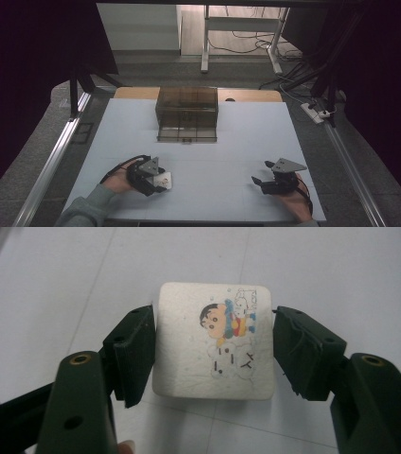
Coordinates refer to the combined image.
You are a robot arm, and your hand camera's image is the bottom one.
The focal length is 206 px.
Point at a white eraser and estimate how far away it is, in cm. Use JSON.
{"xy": [215, 340], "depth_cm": 9.6}
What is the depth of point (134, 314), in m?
0.093
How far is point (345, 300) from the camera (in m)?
0.126
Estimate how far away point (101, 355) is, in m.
0.077
